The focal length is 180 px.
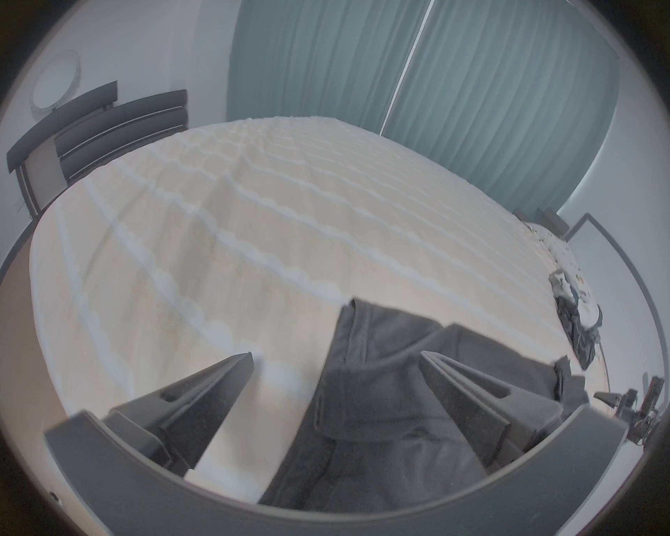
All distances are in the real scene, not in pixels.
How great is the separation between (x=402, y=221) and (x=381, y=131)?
1370 millimetres

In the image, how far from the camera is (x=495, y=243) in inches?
14.97

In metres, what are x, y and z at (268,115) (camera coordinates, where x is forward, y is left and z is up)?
(1.386, 0.648, 1.500)

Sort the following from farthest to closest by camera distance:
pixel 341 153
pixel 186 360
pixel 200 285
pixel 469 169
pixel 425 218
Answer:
pixel 469 169 → pixel 341 153 → pixel 425 218 → pixel 200 285 → pixel 186 360

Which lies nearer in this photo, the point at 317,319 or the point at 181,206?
the point at 317,319

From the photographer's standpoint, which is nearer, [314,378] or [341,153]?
[314,378]

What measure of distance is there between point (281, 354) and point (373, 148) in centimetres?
71.8

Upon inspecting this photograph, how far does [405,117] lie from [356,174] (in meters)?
1.254

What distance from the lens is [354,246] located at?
0.693 ft

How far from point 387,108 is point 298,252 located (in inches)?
60.26

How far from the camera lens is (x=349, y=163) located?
0.399 metres

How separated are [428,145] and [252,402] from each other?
165.1cm

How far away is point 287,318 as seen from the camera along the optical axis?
0.138 metres

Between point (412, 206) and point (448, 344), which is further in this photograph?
point (412, 206)

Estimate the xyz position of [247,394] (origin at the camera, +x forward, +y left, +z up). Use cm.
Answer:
(9.6, 5.6, -8.2)

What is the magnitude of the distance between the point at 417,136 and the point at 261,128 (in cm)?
123.1

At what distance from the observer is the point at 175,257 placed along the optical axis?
123 millimetres

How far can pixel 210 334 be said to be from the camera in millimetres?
111

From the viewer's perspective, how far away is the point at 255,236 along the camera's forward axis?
181 mm

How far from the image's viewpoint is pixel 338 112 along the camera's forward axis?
3.923 ft

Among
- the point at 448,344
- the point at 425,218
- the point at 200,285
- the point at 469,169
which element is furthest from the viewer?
the point at 469,169

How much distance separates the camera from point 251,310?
5.24 inches

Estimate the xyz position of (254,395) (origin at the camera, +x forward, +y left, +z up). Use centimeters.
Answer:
(9.7, 5.2, -8.3)
